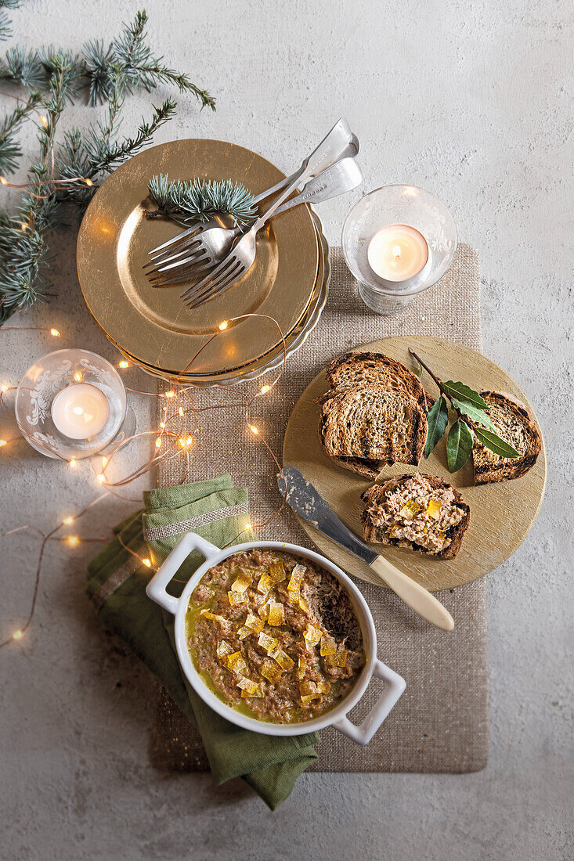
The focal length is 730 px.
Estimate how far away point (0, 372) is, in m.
0.659
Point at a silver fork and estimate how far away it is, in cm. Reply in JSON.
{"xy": [220, 239], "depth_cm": 56.7}
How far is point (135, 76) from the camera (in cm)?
65.2
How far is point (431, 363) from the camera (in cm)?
59.8
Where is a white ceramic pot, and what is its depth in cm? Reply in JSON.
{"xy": [265, 725], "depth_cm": 53.2}
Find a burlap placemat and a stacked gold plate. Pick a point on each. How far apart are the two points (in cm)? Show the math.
Burlap placemat: at (402, 636), depth ≈ 59.9 cm
Stacked gold plate: at (164, 309), depth ≈ 57.2 cm
Difference across the image ≈ 32.7 cm
Depth difference = 59.9 - 57.2 = 2.7 cm
Distance = sqrt(difference across the image^2 + depth difference^2) = sqrt(32.7^2 + 2.7^2) = 32.8 cm
